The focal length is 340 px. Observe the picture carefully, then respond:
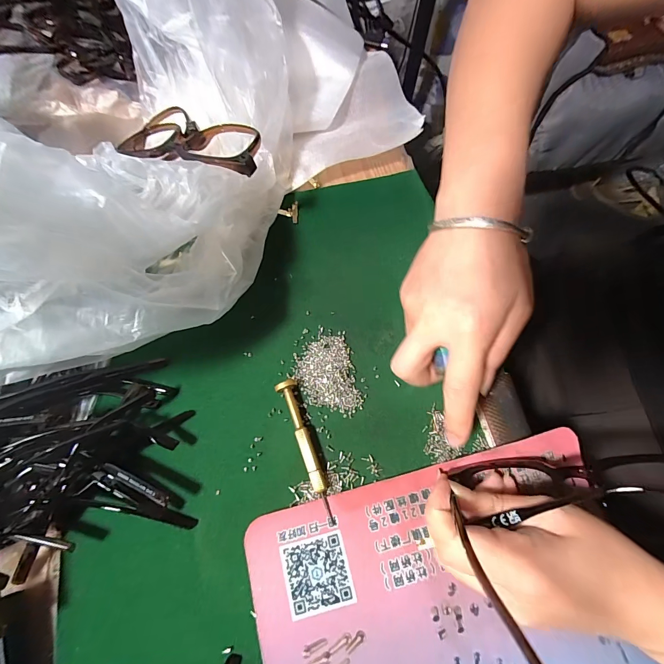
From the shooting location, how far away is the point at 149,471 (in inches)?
9.07

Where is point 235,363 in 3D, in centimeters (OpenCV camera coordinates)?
(-7.2, 2.4, 25.4)

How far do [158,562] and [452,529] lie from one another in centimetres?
17.9

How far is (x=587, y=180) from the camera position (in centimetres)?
128.6

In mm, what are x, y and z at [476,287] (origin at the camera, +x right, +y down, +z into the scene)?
(79, -24, 187)

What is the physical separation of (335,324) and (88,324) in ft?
0.517

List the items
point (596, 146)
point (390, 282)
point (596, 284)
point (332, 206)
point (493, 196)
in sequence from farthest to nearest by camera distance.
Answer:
point (596, 146)
point (596, 284)
point (332, 206)
point (390, 282)
point (493, 196)

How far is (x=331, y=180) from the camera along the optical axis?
0.316 metres

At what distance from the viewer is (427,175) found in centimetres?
80.8

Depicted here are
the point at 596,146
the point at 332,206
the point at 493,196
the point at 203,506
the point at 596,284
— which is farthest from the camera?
the point at 596,146

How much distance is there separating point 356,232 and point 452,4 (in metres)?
1.224

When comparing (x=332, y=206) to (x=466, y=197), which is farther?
(x=332, y=206)

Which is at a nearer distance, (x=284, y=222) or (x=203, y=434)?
(x=203, y=434)

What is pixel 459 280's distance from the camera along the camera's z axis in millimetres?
192

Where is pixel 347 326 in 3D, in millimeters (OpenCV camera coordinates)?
(12, -4, 266)

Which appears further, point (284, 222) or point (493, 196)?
point (284, 222)

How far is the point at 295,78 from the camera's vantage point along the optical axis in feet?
1.025

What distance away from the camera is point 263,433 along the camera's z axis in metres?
0.238

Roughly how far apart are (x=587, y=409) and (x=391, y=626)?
0.788 ft

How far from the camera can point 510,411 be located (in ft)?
0.784

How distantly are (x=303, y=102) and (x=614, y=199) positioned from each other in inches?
59.69

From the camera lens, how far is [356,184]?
1.031ft

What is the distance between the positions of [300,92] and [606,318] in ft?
1.231
